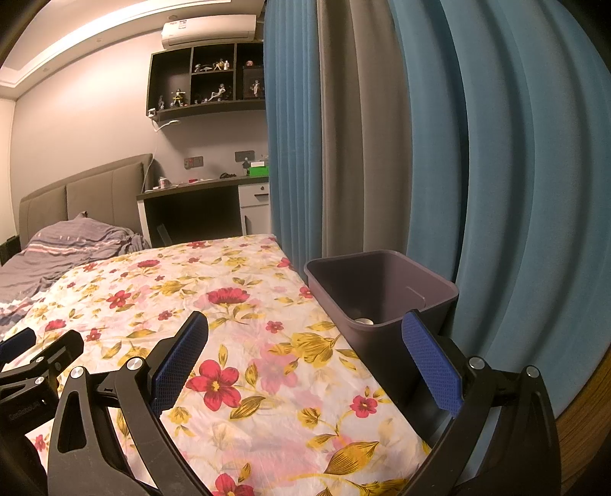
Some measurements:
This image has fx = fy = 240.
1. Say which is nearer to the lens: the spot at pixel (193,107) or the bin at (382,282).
That's the bin at (382,282).
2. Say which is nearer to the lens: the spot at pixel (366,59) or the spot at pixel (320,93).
That's the spot at pixel (366,59).
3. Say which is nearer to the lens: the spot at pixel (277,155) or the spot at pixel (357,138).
That's the spot at pixel (357,138).
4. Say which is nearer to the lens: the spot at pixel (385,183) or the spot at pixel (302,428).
That's the spot at pixel (302,428).
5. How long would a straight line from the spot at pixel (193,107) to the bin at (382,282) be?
roughly 1838 mm
